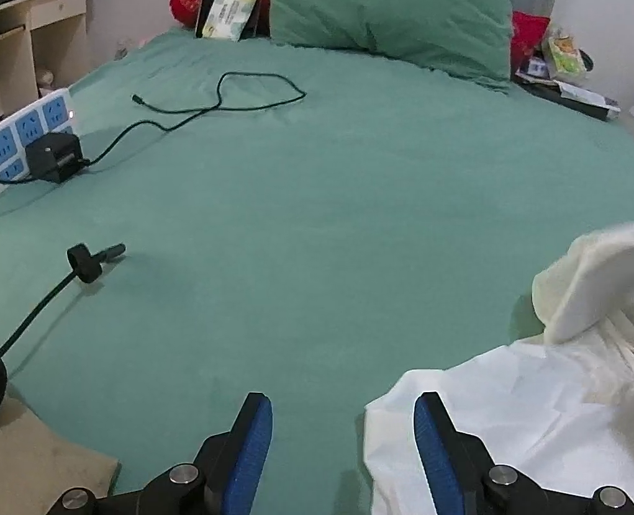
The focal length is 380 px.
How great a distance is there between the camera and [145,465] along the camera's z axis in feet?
0.494

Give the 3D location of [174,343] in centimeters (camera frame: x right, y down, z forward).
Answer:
(-8.2, 4.7, 20.6)

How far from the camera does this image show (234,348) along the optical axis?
208mm

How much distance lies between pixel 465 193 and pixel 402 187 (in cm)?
7.0

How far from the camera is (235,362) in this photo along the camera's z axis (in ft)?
0.660

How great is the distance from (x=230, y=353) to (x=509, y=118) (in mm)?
673

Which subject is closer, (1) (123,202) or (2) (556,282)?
(2) (556,282)

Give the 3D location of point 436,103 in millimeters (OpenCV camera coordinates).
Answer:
(200, -271, 602)

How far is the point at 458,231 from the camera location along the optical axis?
317 millimetres

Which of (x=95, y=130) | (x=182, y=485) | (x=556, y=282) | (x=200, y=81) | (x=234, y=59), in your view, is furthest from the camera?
(x=234, y=59)

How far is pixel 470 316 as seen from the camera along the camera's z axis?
0.243 metres

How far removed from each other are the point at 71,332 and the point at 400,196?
0.291m

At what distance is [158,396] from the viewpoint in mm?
180

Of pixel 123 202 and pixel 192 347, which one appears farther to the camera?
pixel 123 202

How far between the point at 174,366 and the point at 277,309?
0.234 feet

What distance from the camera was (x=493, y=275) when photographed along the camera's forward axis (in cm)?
27.9

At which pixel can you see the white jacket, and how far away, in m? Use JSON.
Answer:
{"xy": [565, 455], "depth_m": 0.159}

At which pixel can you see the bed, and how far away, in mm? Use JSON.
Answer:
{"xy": [348, 237], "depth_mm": 291}

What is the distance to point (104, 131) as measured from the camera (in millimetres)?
412
